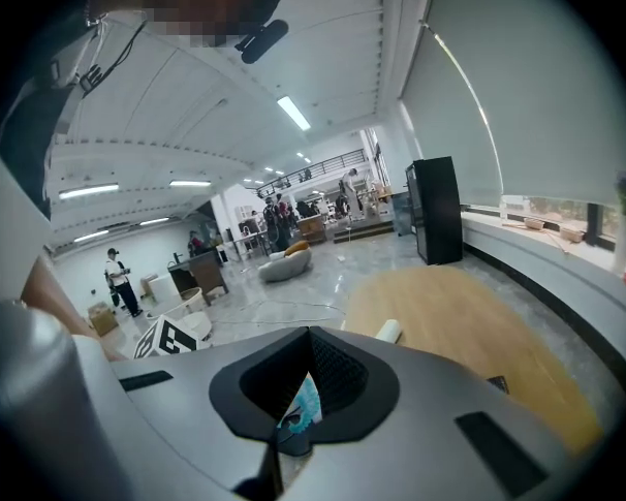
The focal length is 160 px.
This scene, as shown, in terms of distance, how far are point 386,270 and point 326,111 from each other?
10.211 ft

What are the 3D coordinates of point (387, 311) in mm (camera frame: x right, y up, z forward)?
(233, -190, 442)

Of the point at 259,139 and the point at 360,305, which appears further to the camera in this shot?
the point at 259,139

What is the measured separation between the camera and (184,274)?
201.2cm

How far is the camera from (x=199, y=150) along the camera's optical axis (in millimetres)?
2351

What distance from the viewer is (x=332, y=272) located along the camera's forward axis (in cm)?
201.2

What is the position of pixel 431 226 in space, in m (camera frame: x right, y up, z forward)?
(1.105, 0.220, 1.252)

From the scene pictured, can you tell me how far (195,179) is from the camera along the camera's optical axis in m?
3.314

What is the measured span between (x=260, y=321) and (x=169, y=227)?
563.0cm

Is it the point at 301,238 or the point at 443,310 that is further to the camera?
the point at 301,238

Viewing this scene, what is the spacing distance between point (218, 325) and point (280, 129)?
353.7 cm

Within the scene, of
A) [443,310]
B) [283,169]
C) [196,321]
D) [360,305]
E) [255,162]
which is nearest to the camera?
[443,310]

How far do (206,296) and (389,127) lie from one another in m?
4.583

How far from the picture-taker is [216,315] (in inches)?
63.33

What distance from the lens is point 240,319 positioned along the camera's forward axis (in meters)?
1.434

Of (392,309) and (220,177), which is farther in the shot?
(220,177)

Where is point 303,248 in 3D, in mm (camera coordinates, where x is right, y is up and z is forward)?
(-137, 28, 2156)

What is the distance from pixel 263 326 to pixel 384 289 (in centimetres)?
109.7

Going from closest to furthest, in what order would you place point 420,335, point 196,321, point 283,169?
point 420,335, point 196,321, point 283,169

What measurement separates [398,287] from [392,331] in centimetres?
26.3

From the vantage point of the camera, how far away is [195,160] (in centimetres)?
256.9

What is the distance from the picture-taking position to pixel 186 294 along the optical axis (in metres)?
1.337

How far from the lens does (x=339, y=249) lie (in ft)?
9.773
